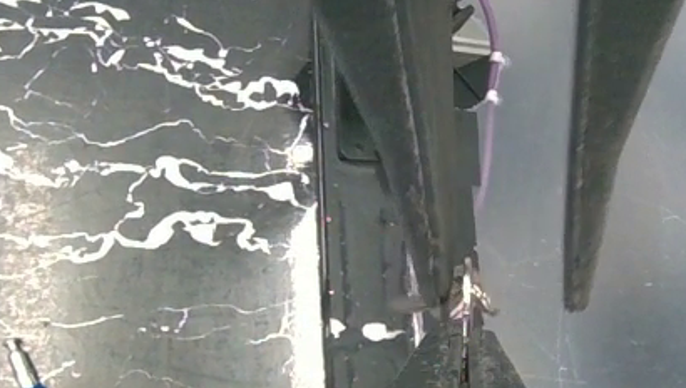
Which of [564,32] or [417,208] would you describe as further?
[564,32]

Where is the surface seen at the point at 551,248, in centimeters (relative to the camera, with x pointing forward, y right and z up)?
(57.7, 17.1, -4.4)

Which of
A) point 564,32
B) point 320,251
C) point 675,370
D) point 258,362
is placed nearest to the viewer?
point 258,362

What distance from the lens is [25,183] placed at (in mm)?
506

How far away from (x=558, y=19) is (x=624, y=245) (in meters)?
0.214

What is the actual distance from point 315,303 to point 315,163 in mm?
105

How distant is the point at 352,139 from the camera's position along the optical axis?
0.561 m

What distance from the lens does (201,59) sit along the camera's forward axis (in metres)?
0.558

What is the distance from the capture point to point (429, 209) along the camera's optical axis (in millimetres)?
133

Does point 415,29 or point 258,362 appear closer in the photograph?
point 415,29

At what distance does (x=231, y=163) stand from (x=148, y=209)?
6.5 centimetres

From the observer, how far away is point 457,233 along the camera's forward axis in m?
0.146

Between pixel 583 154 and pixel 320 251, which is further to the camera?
pixel 320 251

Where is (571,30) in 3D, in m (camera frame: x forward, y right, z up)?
(0.646, 0.208, 0.149)

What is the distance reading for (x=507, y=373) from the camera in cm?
10.9

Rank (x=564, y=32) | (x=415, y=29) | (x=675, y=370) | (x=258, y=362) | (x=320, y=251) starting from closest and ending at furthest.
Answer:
(x=415, y=29)
(x=258, y=362)
(x=320, y=251)
(x=675, y=370)
(x=564, y=32)

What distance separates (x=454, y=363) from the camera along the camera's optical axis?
0.122 metres

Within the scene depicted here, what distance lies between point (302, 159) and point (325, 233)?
58 millimetres

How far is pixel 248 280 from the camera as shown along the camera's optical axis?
1.696 ft

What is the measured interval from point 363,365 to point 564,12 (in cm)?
36.9

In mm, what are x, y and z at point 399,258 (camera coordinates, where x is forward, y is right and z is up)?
(547, 43, -49)

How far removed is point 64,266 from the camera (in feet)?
1.625

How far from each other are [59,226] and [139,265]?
0.177 ft
